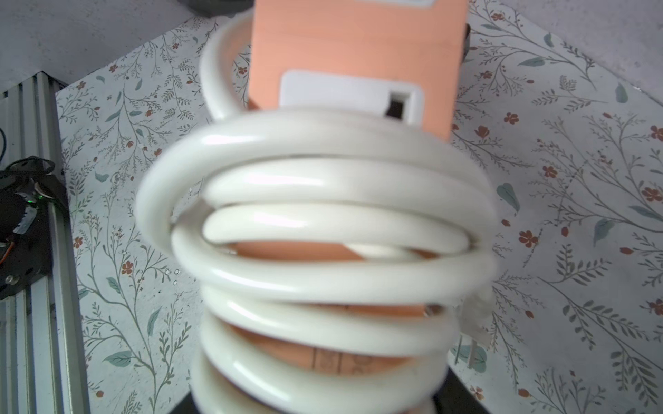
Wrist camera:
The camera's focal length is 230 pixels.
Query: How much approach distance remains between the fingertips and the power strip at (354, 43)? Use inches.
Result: 0.3 in
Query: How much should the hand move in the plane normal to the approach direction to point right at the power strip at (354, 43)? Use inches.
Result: 0.2 in right / 3.8 in up
